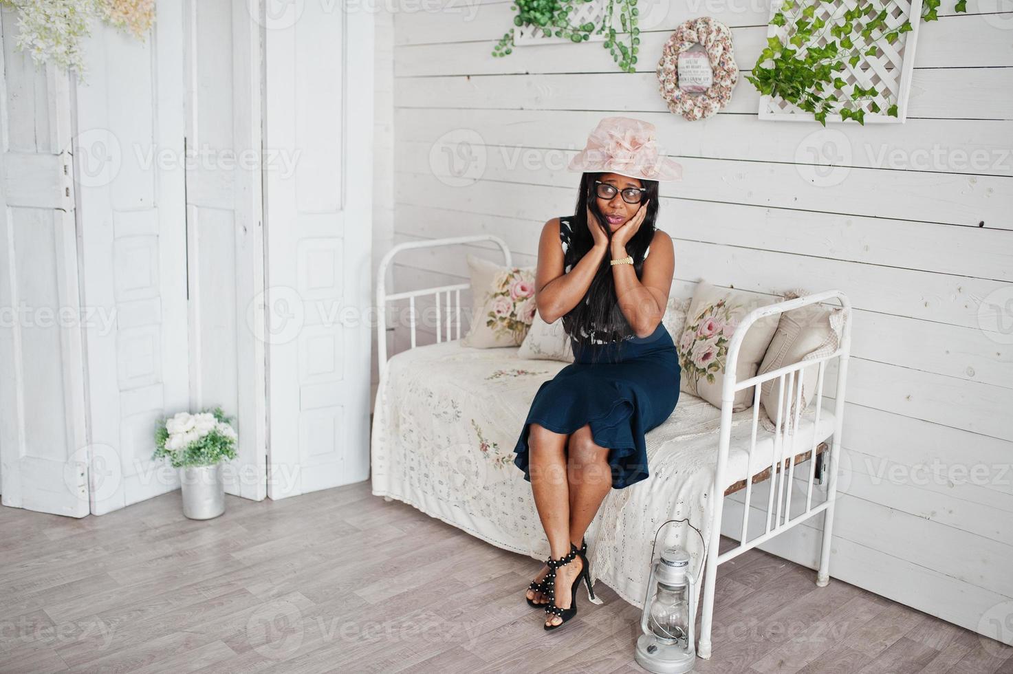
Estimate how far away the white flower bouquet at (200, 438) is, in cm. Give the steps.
Edges: (155, 444), (237, 435)
Real size ≈ 26.9 cm
Size in the image = √((237 - 155)² + (444 - 435)²) = 82 px
Focal length ≈ 920 px
Depth = focal length × real size / size in the image = 920 × 26.9 / 82 = 301.8 cm
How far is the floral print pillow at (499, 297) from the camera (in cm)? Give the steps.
Edges: (481, 258), (481, 349)
Real size ≈ 31.0 cm
Size in the image = 349 - 258 = 91 px
Depth = focal length × real size / size in the image = 920 × 31.0 / 91 = 313.4 cm
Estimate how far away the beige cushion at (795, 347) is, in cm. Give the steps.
Edges: (823, 304), (769, 431)
Real size ≈ 36.9 cm
Size in the image = √((823 - 769)² + (431 - 304)²) = 138 px
Depth = focal length × real size / size in the image = 920 × 36.9 / 138 = 246.0 cm
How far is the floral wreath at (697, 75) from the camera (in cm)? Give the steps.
Edges: (697, 17), (697, 120)
Real size ≈ 30.8 cm
Size in the image = 120 - 17 = 103 px
Depth = focal length × real size / size in the image = 920 × 30.8 / 103 = 275.1 cm
